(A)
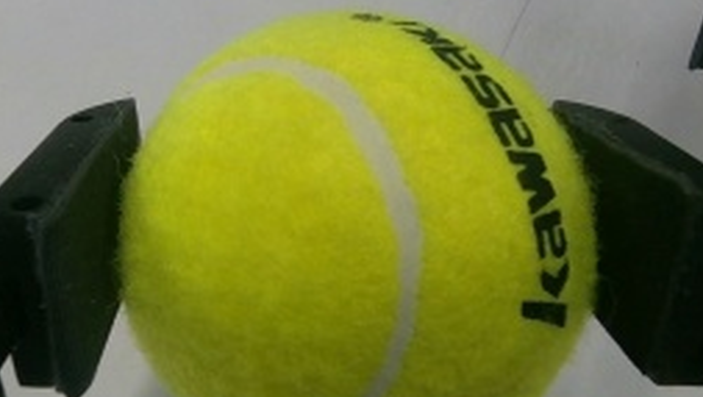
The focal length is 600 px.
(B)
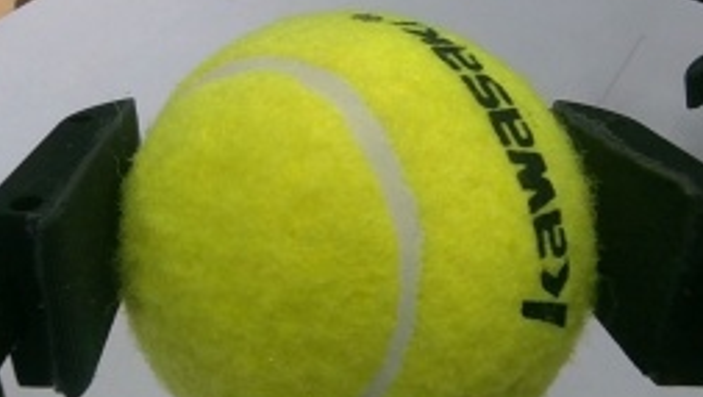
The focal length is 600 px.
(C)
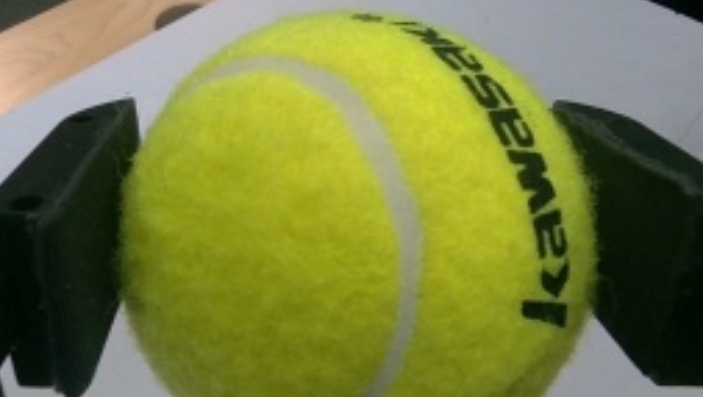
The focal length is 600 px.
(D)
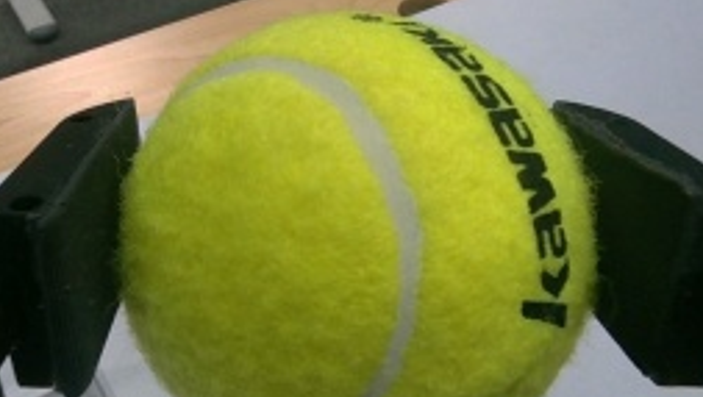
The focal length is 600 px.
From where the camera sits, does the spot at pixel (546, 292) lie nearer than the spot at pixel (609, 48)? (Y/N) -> Y
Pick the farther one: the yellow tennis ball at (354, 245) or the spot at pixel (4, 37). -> The spot at pixel (4, 37)
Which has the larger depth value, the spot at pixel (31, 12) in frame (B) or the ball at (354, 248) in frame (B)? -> The spot at pixel (31, 12) in frame (B)
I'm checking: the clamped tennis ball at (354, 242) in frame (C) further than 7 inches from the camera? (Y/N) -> N
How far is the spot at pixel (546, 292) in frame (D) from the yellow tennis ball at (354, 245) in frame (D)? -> 1.0 inches
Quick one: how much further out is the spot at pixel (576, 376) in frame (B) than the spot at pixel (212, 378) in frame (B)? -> 6.6 inches
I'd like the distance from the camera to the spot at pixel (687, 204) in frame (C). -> 3.1 inches
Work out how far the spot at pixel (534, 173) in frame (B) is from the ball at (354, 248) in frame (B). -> 1.1 inches
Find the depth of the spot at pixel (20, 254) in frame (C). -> 2.8 inches
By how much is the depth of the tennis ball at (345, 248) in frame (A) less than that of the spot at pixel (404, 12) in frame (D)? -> 15.8 inches
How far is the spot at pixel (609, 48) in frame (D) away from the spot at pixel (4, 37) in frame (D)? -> 54.0 inches
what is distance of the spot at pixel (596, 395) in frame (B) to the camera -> 9.6 inches
